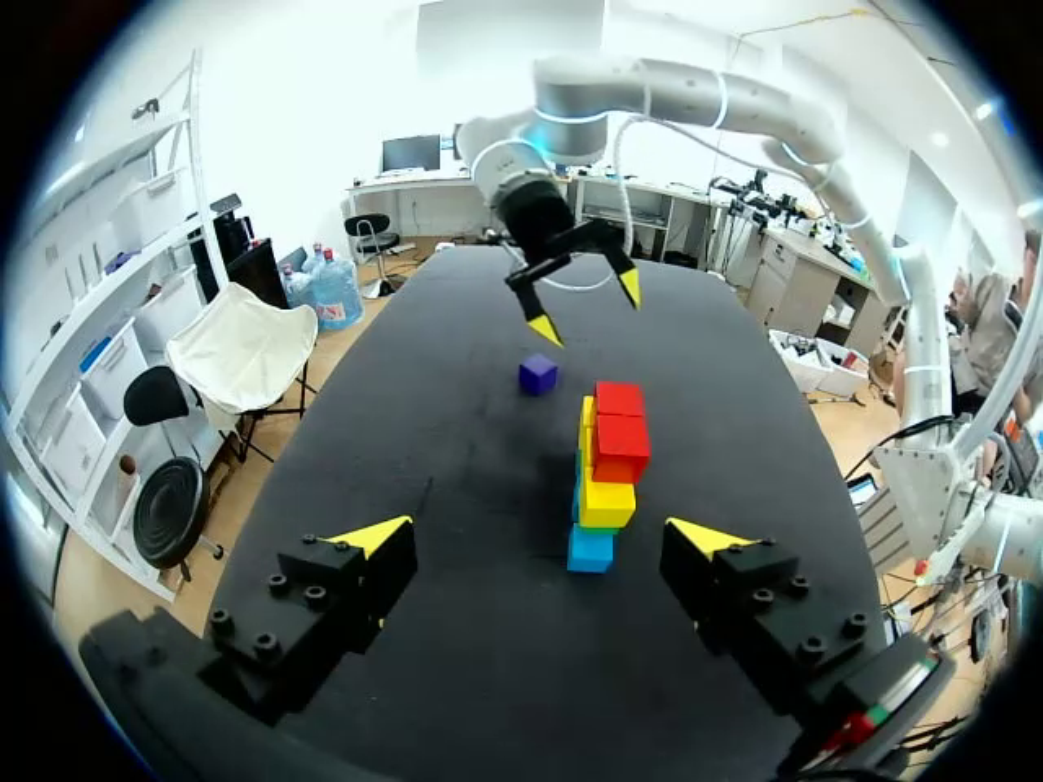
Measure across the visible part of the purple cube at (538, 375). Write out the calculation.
Actual size ≈ 4.9 cm
Edges: (538, 354), (538, 396)
Apparent size = 396 − 354 = 42 px
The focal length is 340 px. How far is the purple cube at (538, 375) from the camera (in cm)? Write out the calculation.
Distance = focal length × actual size ÷ apparent size = 340 × 4.9 ÷ 42 = 39.7 cm
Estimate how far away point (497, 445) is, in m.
0.34
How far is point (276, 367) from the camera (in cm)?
104.7
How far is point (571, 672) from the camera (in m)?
0.19
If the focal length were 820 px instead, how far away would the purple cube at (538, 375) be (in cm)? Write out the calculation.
Distance = focal length × actual size ÷ apparent size = 820 × 4.9 ÷ 42 = 95.7 cm
